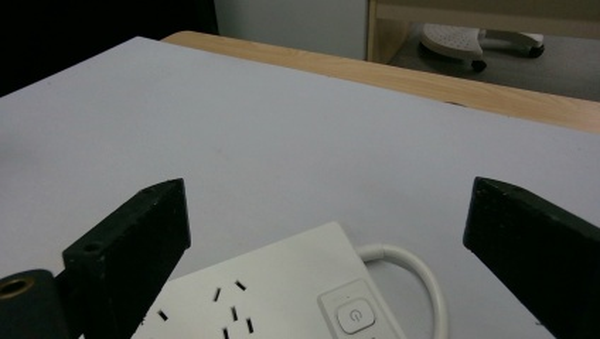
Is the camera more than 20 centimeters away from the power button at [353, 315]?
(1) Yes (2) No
2
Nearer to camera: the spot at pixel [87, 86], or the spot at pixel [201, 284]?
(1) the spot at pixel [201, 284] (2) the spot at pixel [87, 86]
1
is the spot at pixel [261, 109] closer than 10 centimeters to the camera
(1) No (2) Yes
1
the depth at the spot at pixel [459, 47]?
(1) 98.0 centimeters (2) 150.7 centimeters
2
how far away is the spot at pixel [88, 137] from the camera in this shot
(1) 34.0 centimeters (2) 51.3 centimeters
1
